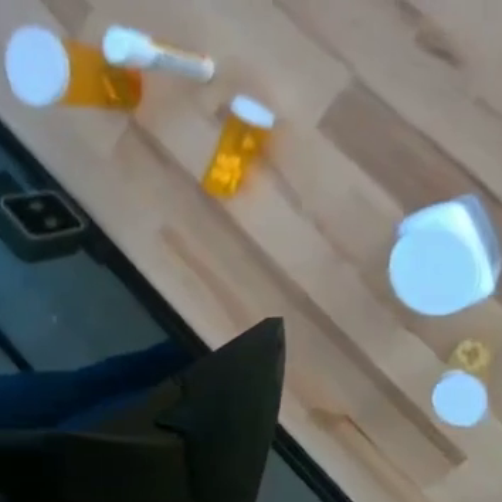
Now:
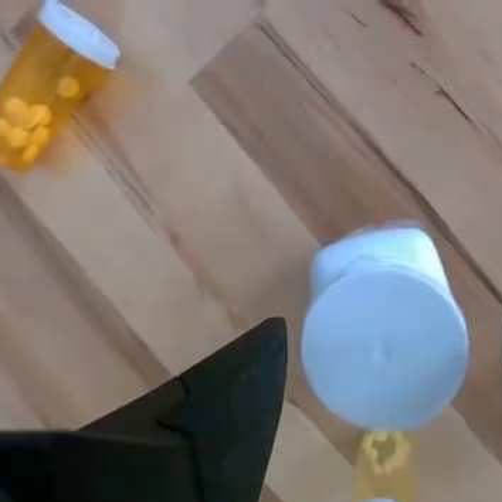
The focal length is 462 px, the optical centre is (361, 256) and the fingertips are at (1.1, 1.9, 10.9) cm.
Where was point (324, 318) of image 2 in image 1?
[400, 259]
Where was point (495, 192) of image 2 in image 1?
out of view
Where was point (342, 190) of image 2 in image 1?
[419, 179]
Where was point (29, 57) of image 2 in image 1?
[227, 130]
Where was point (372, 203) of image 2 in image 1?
[440, 184]
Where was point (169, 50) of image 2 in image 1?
[302, 109]
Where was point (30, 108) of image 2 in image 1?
[229, 158]
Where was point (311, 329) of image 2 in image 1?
[394, 267]
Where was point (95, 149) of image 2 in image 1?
[267, 176]
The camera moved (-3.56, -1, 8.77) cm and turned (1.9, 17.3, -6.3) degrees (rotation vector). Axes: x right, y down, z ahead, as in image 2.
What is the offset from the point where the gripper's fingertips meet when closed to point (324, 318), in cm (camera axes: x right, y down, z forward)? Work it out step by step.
Match in image 1: (400, 259)
Lens distortion: small
With the camera's turn undone = (400, 259) rotated by (-1.9, -17.3, 6.3) degrees = (258, 271)
Parallax in x = 258 - 324 = -66 px
Pixels from centre = 258 - 361 = -103 px
Depth = (focal length * move right - pixels from centre * move ahead) / parallax = (462 * (-3.56) - (-103) * 8.77) / (-66) = (-1644.72 - (-903.31)) / (-66) = -741.41 / (-66) = 11.2 cm
Right of the camera = (x - centre x) * depth / focal length = (324 - 361) * 11.2 / 462 = -0.9 cm
Down from the camera = (y - centre y) * depth / focal length = (318 - 256) * 11.2 / 462 = 1.5 cm
From the fingertips = (right, down, depth) - fingertips = (-0.9, 1.5, 11.2) - (1.1, 1.9, 10.9) = (-2.0, -0.4, 0.3) cm
Between the fingers? yes
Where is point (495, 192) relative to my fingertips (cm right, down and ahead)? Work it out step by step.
Match in image 1: out of view, so can't triangulate
Estimated depth ~ 17.7 cm
Right of the camera = (x - centre x) * depth / focal length = (495 - 361) * 17.7 / 462 = 5.1 cm
Down from the camera = (y - centre y) * depth / focal length = (192 - 256) * 17.7 / 462 = -2.5 cm
From the fingertips = (right, down, depth) - fingertips = (5.1, -2.5, 17.7) - (1.1, 1.9, 10.9) = (4.0, -4.4, 6.8) cm
Between the fingers? no
